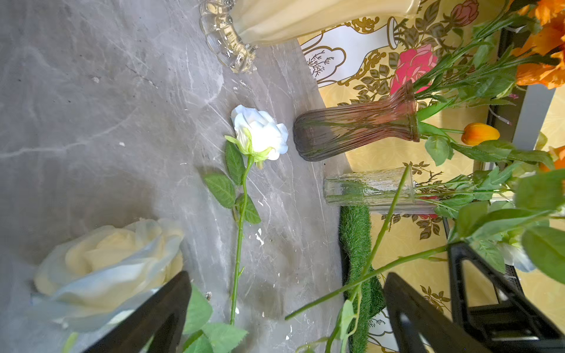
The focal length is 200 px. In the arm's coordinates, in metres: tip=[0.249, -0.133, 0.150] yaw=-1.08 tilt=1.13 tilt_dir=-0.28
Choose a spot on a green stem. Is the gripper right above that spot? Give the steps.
Green stem: pixel (250, 159)
Going straight down, the gripper lands at: (175, 261)
Gap right in the picture ≈ 0.101 m
Gap up in the picture ≈ 0.105 m
Picture right, in the arm's axes = (cos(yaw), sin(yaw)) = (cos(-1.08), sin(-1.08)) = (0.471, -0.882)
Picture up, in the arm's axes = (-sin(yaw), cos(yaw)) = (0.882, 0.471)
Move = gap right · picture right + gap up · picture up = 0.101 · (0.471, -0.882) + 0.105 · (0.882, 0.471) = (0.140, -0.040) m
Goal = tip + move = (0.249, -0.133) + (0.140, -0.040) = (0.389, -0.173) m
Distance to move = √(0.140² + (-0.040)²) = 0.146 m
Lined up (within 0.02 m)? 0.146 ≥ 0.02, so no
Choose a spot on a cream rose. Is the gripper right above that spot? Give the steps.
Cream rose: pixel (103, 272)
Going straight down, the gripper lands at: (175, 261)
Gap right in the picture ≈ -0.046 m
Gap up in the picture ≈ 0.003 m
Picture right, in the arm's axes = (cos(yaw), sin(yaw)) = (cos(-1.08), sin(-1.08)) = (0.471, -0.882)
Picture up, in the arm's axes = (-sin(yaw), cos(yaw)) = (0.882, 0.471)
Move = gap right · picture right + gap up · picture up = -0.046 · (0.471, -0.882) + 0.003 · (0.882, 0.471) = (-0.019, 0.042) m
Goal = tip + move = (0.249, -0.133) + (-0.019, 0.042) = (0.230, -0.091) m
Distance to move = √((-0.019)² + 0.042²) = 0.046 m
Lined up (within 0.02 m)? 0.046 ≥ 0.02, so no
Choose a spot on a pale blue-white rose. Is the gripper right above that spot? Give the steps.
Pale blue-white rose: pixel (262, 135)
Going straight down, the gripper lands at: (175, 261)
Gap right in the picture ≈ 0.086 m
Gap up in the picture ≈ 0.124 m
Picture right, in the arm's axes = (cos(yaw), sin(yaw)) = (cos(-1.08), sin(-1.08)) = (0.471, -0.882)
Picture up, in the arm's axes = (-sin(yaw), cos(yaw)) = (0.882, 0.471)
Move = gap right · picture right + gap up · picture up = 0.086 · (0.471, -0.882) + 0.124 · (0.882, 0.471) = (0.150, -0.017) m
Goal = tip + move = (0.249, -0.133) + (0.150, -0.017) = (0.399, -0.150) m
Distance to move = √(0.150² + (-0.017)²) = 0.151 m
Lined up (within 0.02 m)? 0.151 ≥ 0.02, so no
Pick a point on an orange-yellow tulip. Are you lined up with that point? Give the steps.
Orange-yellow tulip: pixel (479, 133)
Going straight down, the gripper lands at: (175, 261)
Gap right in the picture ≈ 0.324 m
Gap up in the picture ≈ 0.153 m
Picture right, in the arm's axes = (cos(yaw), sin(yaw)) = (cos(-1.08), sin(-1.08)) = (0.471, -0.882)
Picture up, in the arm's axes = (-sin(yaw), cos(yaw)) = (0.882, 0.471)
Move = gap right · picture right + gap up · picture up = 0.324 · (0.471, -0.882) + 0.153 · (0.882, 0.471) = (0.288, -0.214) m
Goal = tip + move = (0.249, -0.133) + (0.288, -0.214) = (0.537, -0.347) m
Distance to move = √(0.288² + (-0.214)²) = 0.359 m
Lined up (within 0.02 m)? 0.359 ≥ 0.02, so no
